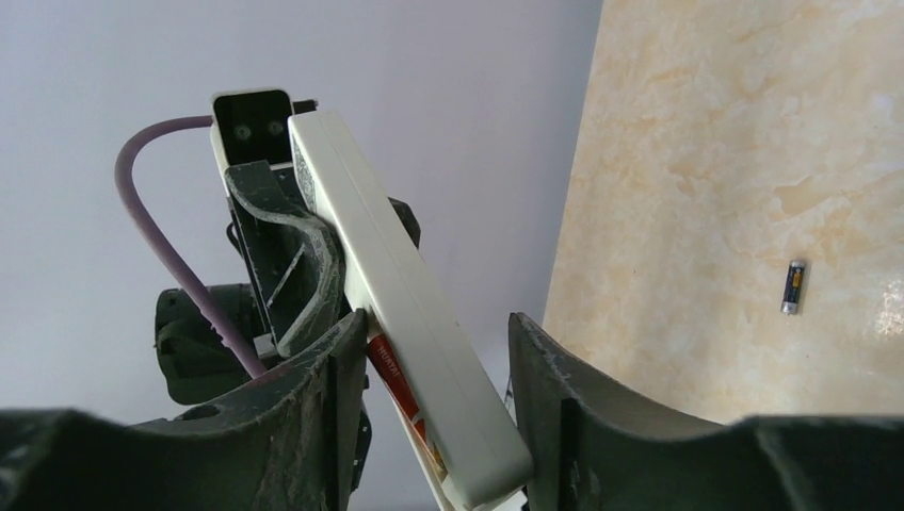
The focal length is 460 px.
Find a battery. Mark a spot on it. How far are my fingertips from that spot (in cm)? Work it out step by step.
Where the fingertips would meet: at (439, 322), depth ≈ 14.9 cm
Battery: at (795, 268), depth ≈ 35.7 cm
Forward = object depth - fingertip depth = 35.7 - 14.9 = 20.8 cm
Right of the fingertips ≈ 27.3 cm
Down from the fingertips ≈ -1.2 cm
Straight-line distance = √(forward² + right² + down²) = √(20.8² + 27.3² + (-1.2)²) = 34.3 cm
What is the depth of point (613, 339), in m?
0.544
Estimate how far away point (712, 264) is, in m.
0.432
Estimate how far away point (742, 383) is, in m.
0.390
